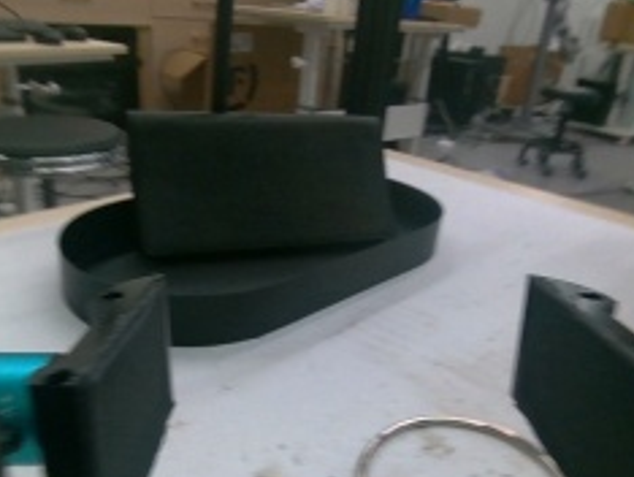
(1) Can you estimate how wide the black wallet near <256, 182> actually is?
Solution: about 9.2 cm
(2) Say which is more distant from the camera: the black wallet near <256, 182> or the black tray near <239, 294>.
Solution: the black wallet
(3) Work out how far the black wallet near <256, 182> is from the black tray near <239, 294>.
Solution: about 13.2 cm
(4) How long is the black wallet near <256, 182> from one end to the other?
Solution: about 18.2 cm
